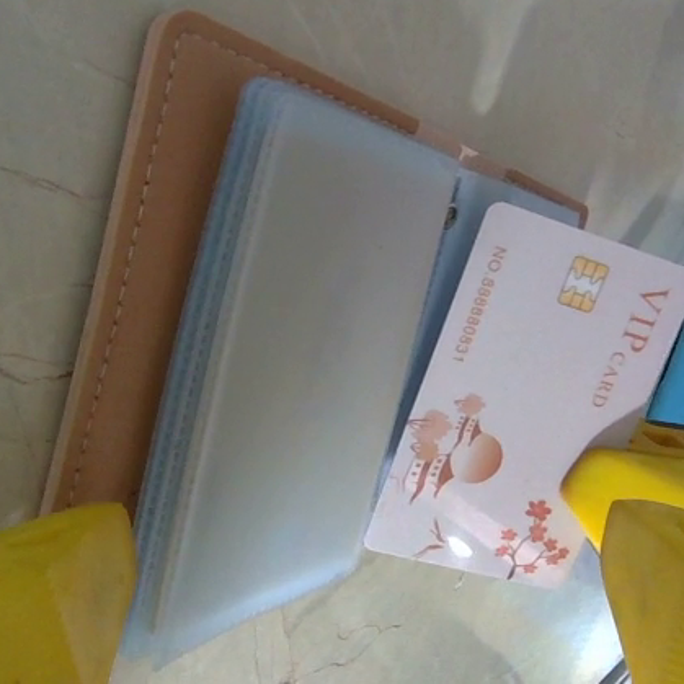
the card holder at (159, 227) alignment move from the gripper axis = Left by 3 centimetres and up by 4 centimetres
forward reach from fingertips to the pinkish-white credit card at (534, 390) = 5 centimetres
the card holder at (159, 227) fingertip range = 6 centimetres
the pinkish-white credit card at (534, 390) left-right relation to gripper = Right
